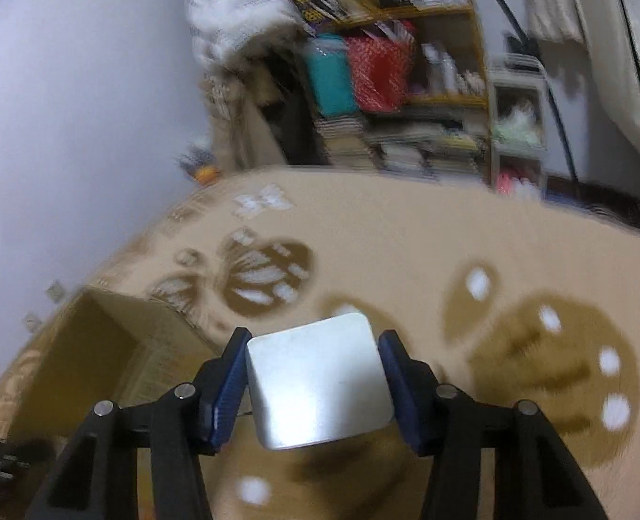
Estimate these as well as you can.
(1) Tell me if the box at pixel <96, 352> is farther away than the white rounded block at pixel <318, 379>. (yes/no)
Solution: yes
(2) For this image, is point <340, 18> less than 2 m away from the camera? (yes/no)
Solution: yes
(3) Give me the depth of point <148, 284>. I need it in meters. A rough figure will do.
Solution: Roughly 0.36 m from the viewpoint.
(4) Any idea how far the box at pixel <96, 352> is from the white rounded block at pixel <318, 379> (meters)? A rough figure will do.
Solution: Just about 0.25 m.
(5) Point <113, 286> to point <90, 273>, how far (meters)? A rough figure will do.
Solution: Around 0.91 m.
(6) Give me the depth of point <348, 49>. I need it in meters. A rough figure will do.
Solution: 0.76 m from the camera.
